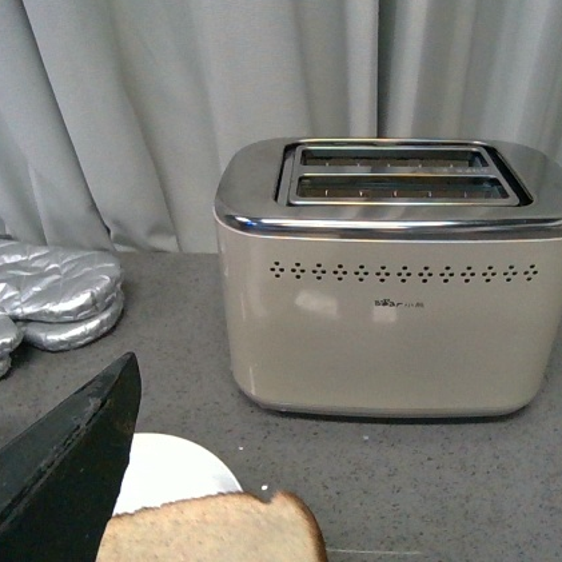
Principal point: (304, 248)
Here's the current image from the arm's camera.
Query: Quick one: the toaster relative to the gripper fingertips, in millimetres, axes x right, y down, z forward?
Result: (51, -8, 233)
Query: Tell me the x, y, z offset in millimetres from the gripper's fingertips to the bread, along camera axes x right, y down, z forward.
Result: (-51, 143, 211)
